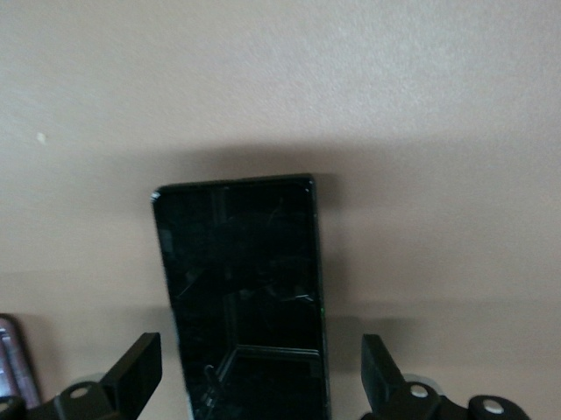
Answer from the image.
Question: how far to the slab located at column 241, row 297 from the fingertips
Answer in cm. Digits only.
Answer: 4.0

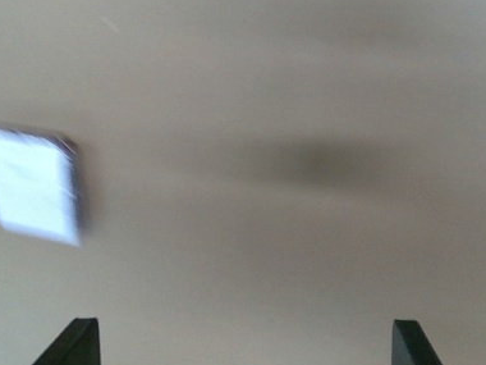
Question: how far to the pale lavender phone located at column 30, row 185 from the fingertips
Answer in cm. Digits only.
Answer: 30.3

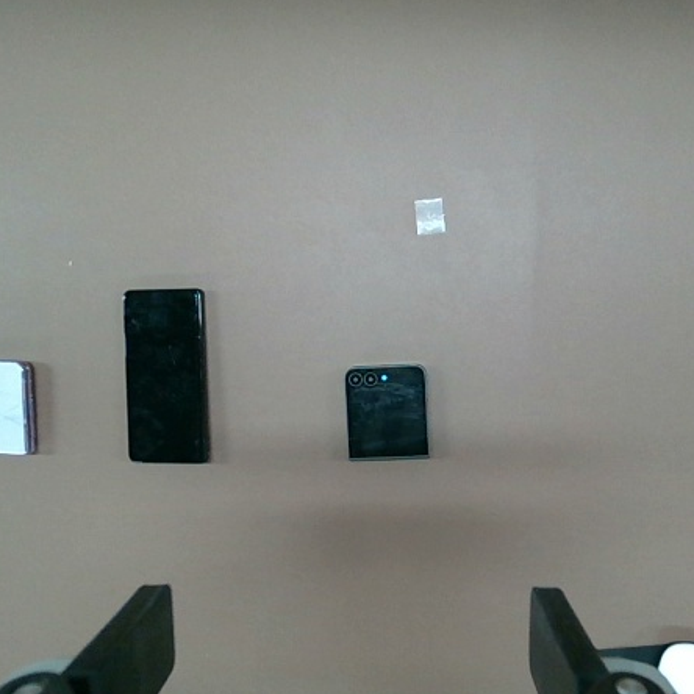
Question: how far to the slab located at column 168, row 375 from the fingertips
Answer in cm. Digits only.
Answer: 43.5

